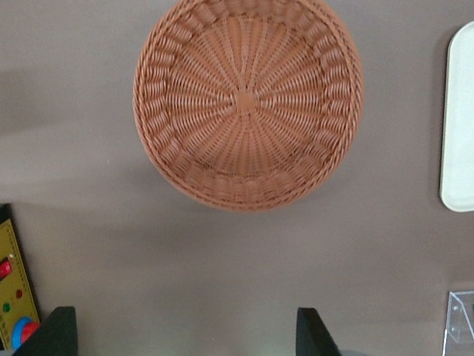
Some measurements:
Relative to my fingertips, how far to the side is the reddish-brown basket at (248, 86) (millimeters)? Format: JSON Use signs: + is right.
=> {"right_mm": 56}
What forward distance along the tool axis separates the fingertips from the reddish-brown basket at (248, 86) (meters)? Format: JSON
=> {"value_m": 0.370}
